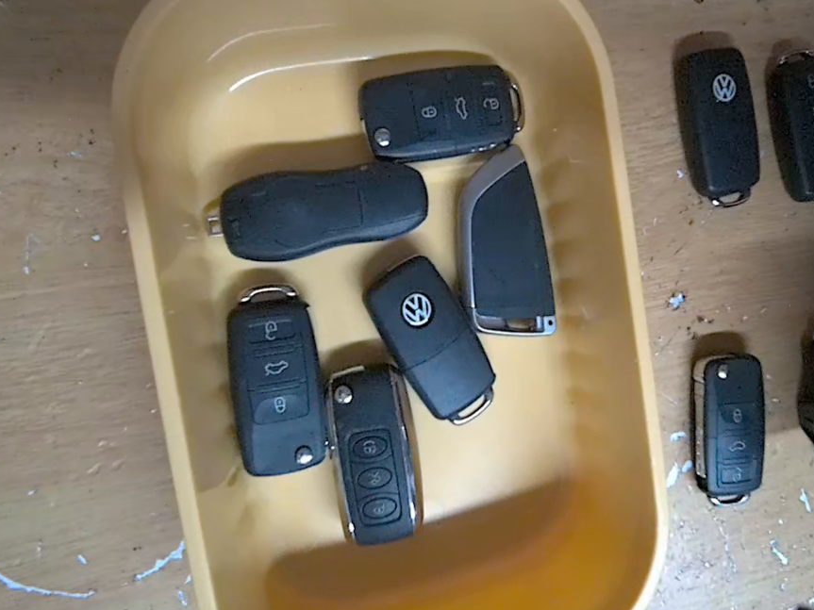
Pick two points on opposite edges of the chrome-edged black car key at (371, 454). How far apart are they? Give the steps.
Actual size ~ 3.0 cm
Edge pixels: (338, 459), (412, 450)
Apparent size = sqrt((412 - 338)**2 + (459 - 450)**2) = 75 px
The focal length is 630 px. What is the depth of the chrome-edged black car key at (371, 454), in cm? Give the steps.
Depth = focal length * actual size / apparent size = 630 * 3.0 / 75 = 25.2 cm
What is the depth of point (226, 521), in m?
0.225
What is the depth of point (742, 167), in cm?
30.3
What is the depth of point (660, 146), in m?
0.310
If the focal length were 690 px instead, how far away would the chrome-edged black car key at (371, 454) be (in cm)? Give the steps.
Depth = focal length * actual size / apparent size = 690 * 3.0 / 75 = 27.6 cm
